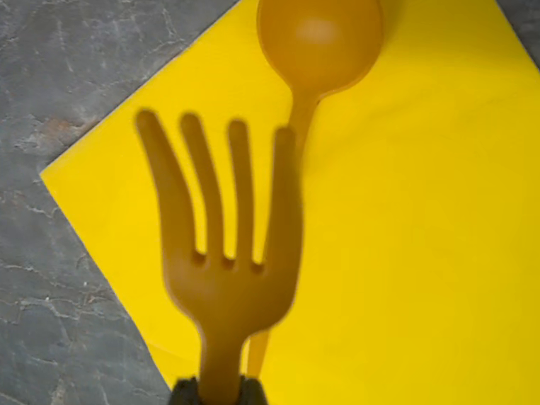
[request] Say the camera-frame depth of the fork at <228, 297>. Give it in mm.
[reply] approx. 80 mm
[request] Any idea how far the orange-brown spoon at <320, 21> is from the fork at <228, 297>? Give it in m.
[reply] approx. 0.094 m
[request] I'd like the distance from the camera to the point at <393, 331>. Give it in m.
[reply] approx. 0.197 m
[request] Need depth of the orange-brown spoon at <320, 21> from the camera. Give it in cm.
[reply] approx. 14.4 cm
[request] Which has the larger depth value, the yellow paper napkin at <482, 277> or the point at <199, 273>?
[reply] the yellow paper napkin at <482, 277>
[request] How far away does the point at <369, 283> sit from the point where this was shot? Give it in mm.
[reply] approx. 193 mm
